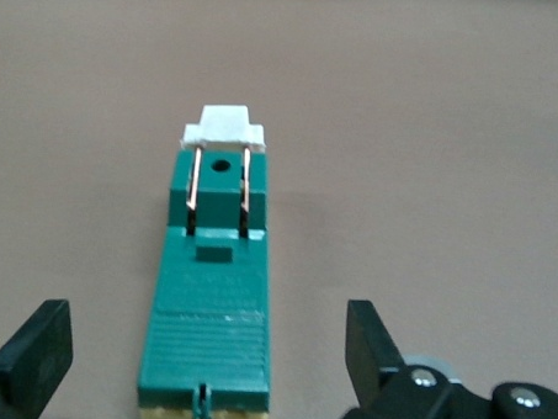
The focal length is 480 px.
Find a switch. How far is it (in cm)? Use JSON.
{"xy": [212, 308], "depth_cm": 17.3}
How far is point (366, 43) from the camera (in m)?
0.429
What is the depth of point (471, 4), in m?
0.520
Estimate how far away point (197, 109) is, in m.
0.333
